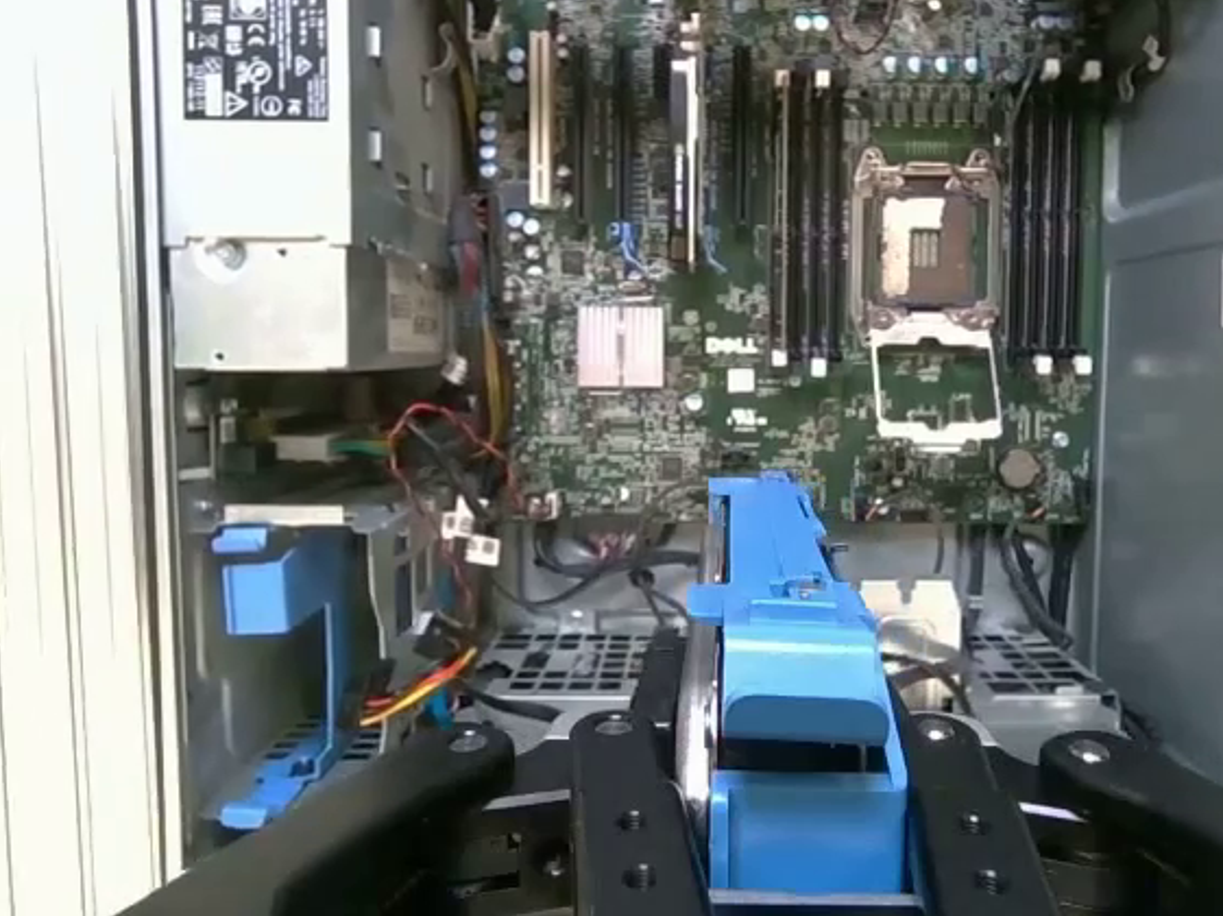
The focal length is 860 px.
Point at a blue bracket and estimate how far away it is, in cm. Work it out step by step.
Pixel: (801, 655)
Endpoints: (720, 692), (883, 679)
Apparent size = √((883 − 720)² + (692 − 679)²) = 164 px
Real size ≈ 1.8 cm
Depth = focal length × real size ÷ apparent size = 860 × 1.8 ÷ 164 = 9.4 cm
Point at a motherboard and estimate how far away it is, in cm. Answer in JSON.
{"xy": [794, 208], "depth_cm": 43.9}
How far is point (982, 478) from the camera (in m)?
0.453
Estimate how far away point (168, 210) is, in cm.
29.5
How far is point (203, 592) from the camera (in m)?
0.329
